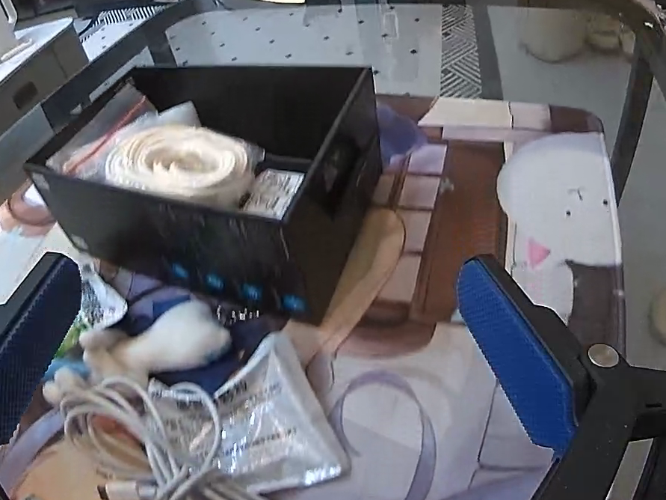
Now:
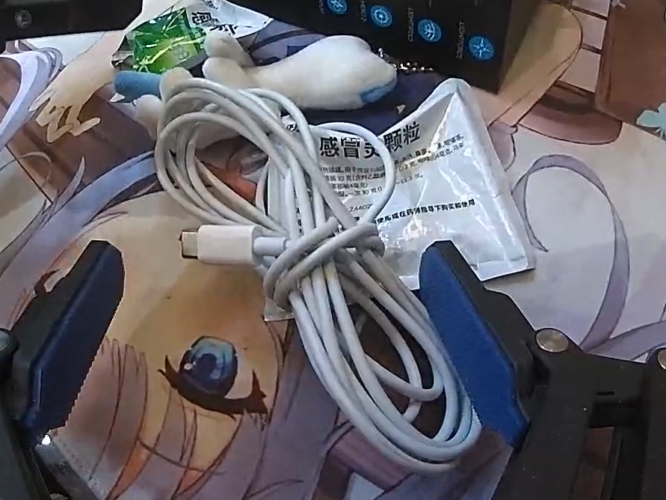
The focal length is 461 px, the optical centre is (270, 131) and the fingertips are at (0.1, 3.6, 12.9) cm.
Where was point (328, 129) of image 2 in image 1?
[180, 392]
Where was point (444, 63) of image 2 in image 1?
[271, 311]
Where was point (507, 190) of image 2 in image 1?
[321, 416]
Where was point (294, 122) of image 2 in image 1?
[147, 407]
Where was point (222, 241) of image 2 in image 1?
[119, 492]
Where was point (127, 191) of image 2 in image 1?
[54, 436]
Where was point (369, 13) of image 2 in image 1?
[205, 279]
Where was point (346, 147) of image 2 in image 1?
[194, 405]
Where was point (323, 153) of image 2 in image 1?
[179, 409]
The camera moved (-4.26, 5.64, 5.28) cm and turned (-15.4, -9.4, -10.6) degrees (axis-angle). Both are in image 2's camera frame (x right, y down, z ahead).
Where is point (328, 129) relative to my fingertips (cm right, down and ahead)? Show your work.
Same point in image 1: (180, 392)
Lens distortion: too large to triangulate
Depth by eye ≈ 14.2 cm
Right of the camera = (x − centre x) × depth ÷ focal length = (328 − 270) × 14.2 ÷ 461 = 1.8 cm
Down from the camera = (y − centre y) × depth ÷ focal length = (129 − 131) × 14.2 ÷ 461 = -0.1 cm
Offset = (right, down, depth) − fingertips = (1.8, -0.1, 14.2) − (0.1, 3.6, 12.9) = (1.7, -3.7, 1.3) cm
Would closing now pinch that exact spot? no
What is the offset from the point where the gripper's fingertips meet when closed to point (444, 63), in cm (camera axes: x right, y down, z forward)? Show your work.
Same point in image 1: (271, 311)
Lens distortion: too large to triangulate
Depth by eye ≈ 17.1 cm
Right of the camera ≈ 6.8 cm
Down from the camera ≈ -2.6 cm
Offset = (right, down, depth) − fingertips = (6.8, -2.6, 17.1) − (0.1, 3.6, 12.9) = (6.7, -6.2, 4.2) cm
Would closing now pinch that exact spot? no
